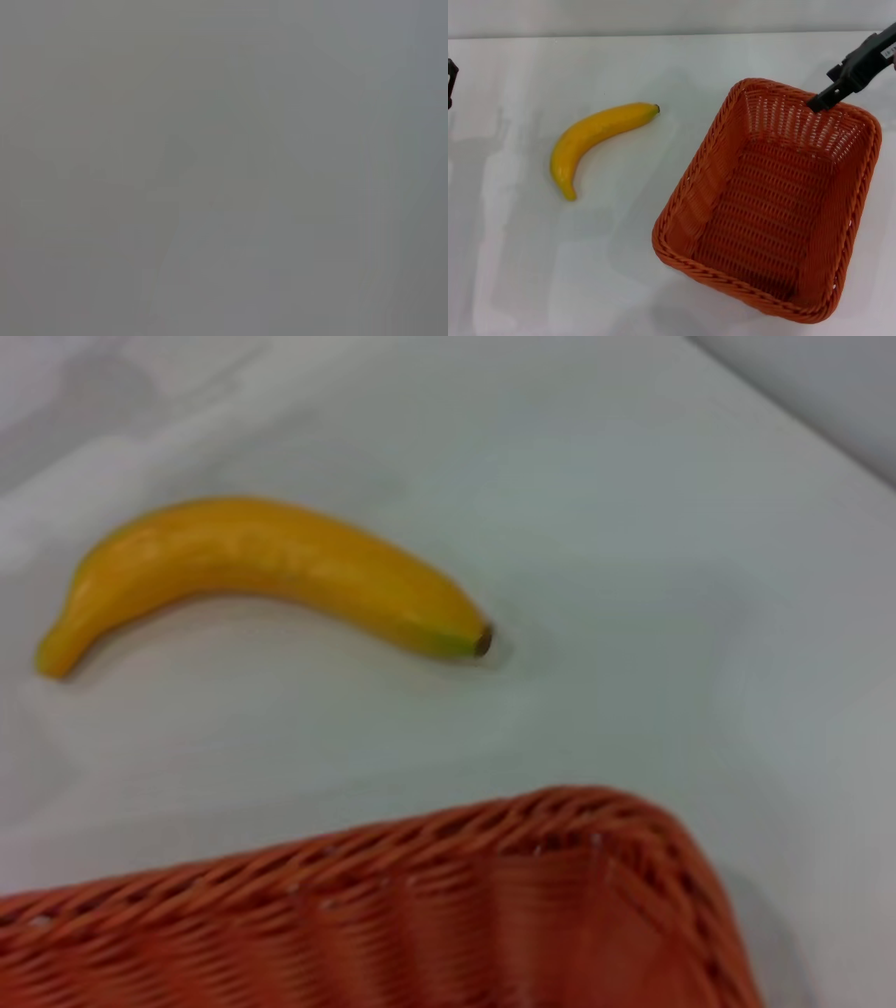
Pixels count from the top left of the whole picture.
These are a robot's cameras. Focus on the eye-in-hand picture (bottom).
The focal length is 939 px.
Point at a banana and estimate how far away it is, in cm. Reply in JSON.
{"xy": [266, 569], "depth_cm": 35.1}
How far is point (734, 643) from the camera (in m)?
0.357
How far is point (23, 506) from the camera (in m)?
0.425
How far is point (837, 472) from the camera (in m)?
0.398
